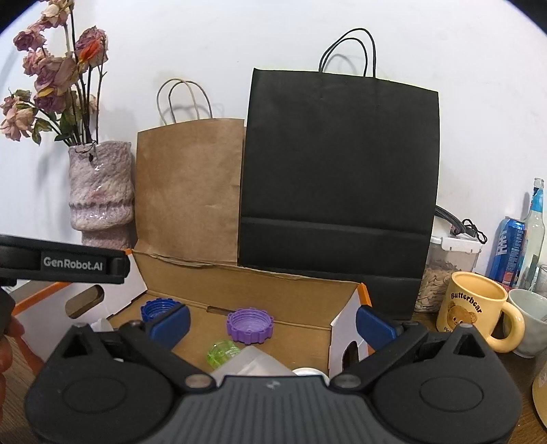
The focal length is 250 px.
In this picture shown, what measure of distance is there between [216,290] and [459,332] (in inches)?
11.65

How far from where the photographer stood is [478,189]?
0.370 meters

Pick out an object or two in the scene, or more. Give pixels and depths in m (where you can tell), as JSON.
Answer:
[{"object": "yellow mug", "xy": [475, 307], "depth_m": 0.237}, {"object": "purple cap", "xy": [250, 324], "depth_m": 0.277}, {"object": "clear green cap", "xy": [223, 352]}]

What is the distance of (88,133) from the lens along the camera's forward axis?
0.320m

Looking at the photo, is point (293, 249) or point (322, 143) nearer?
point (322, 143)

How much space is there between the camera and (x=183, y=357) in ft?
0.800

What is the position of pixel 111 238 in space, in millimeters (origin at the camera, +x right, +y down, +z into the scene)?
(-289, -15, 386)

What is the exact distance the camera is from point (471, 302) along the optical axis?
0.788ft

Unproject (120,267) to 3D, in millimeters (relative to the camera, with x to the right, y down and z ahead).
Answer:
(-83, 11, 119)

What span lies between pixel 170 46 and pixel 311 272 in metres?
0.501

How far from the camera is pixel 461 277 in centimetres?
30.1

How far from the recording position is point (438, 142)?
0.258 meters

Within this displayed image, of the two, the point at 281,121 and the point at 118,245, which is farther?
the point at 118,245

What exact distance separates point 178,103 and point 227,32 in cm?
16.8

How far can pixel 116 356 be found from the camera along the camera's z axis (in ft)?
0.240

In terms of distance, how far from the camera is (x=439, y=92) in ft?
1.072

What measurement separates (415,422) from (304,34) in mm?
505

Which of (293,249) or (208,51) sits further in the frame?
(208,51)
